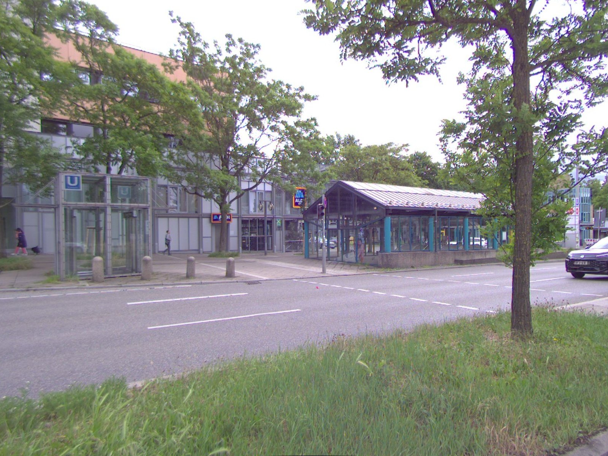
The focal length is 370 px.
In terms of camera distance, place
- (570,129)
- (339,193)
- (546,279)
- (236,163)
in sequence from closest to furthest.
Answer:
(570,129) < (546,279) < (339,193) < (236,163)

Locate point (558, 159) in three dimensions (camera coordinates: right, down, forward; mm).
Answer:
(3285, -847, 4739)

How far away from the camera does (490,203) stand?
4.70m

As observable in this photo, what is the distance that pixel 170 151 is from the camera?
2851cm

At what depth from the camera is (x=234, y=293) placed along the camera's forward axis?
9.91 m

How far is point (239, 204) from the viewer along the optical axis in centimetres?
3162

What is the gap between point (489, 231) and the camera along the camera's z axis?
15.3ft

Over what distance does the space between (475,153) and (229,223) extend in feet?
89.8

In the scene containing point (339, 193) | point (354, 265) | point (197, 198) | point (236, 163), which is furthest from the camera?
point (197, 198)

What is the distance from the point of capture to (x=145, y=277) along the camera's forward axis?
1297 centimetres

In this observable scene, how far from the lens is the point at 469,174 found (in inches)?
181

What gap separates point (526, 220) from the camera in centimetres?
452

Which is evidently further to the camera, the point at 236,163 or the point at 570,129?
the point at 236,163

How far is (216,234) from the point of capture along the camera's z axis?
31364 millimetres

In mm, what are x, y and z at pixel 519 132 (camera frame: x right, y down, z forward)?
(2452, -1040, 4182)

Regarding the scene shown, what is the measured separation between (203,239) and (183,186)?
21.4 ft

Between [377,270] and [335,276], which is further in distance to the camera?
[377,270]

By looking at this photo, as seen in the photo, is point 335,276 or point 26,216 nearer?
point 335,276

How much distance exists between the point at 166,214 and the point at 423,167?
48133mm

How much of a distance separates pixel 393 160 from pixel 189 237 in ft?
64.6

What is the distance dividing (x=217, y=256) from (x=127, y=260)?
27.7ft

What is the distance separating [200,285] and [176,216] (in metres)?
18.6

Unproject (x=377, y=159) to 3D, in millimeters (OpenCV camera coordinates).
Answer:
(6026, -5369, 30308)
